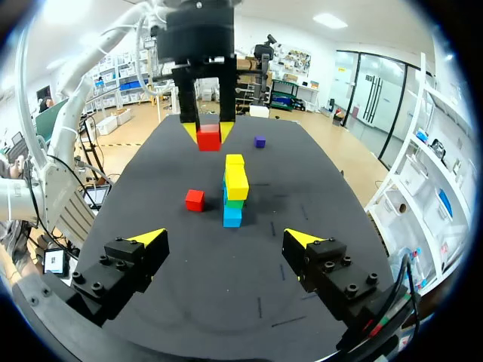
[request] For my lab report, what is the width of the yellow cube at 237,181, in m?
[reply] 0.034m
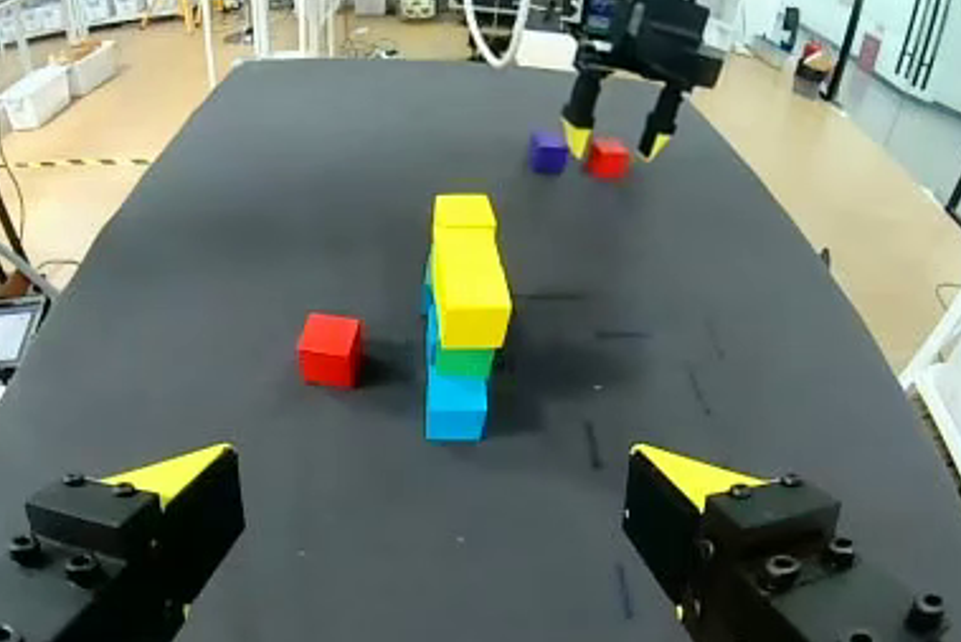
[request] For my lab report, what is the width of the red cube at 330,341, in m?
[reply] 0.036m
